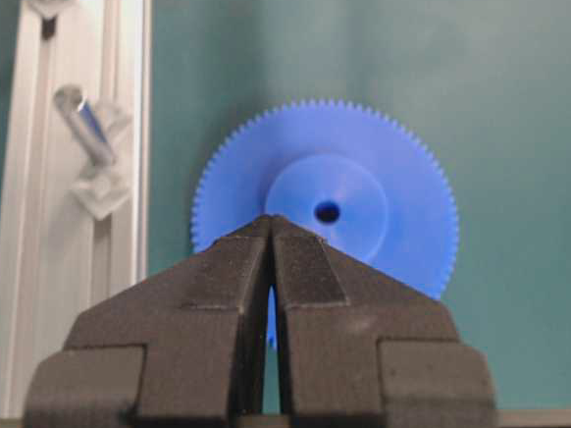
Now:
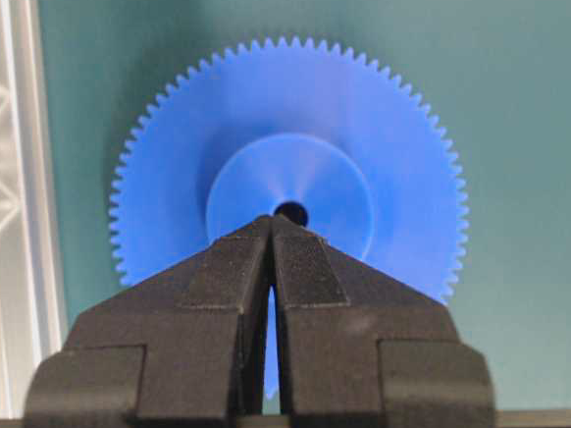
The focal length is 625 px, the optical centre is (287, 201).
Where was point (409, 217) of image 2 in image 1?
[414, 222]
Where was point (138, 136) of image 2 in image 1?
[218, 158]
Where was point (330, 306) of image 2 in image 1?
on the gripper
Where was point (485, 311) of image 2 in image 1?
[473, 304]
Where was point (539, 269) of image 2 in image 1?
[514, 274]
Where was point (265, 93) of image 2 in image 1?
[310, 132]
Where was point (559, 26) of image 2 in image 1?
[519, 106]
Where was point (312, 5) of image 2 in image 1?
[344, 83]
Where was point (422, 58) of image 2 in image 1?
[421, 121]
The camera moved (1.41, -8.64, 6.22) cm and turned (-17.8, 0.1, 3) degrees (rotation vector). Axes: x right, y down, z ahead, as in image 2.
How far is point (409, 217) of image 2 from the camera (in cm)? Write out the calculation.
Match in image 1: (414, 222)
Lens distortion: small
With the camera's turn undone = (414, 222) rotated by (17.8, -0.1, -3) degrees = (414, 16)
Parallax in y = 16 - 217 = -201 px
Pixels from centre = 16 - 201 = -185 px
Depth = (focal length · move down - pixels from centre · move ahead) / parallax = (625 · (-8.64) - (-185) · 6.22) / (-201) = (-5400 - (-1150.7)) / (-201) = -4249.3 / (-201) = 21.1 cm
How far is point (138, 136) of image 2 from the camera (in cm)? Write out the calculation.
Match in image 1: (218, 158)
Lens distortion: small
With the camera's turn undone = (218, 158) rotated by (17.8, -0.1, -3) degrees = (204, -44)
Parallax in y = -44 - 136 = -180 px
Pixels from centre = -44 - 201 = -245 px
Depth = (focal length · move down - pixels from centre · move ahead) / parallax = (625 · (-8.64) - (-245) · 6.22) / (-180) = (-5400 - (-1523.9)) / (-180) = -3876.1 / (-180) = 21.5 cm
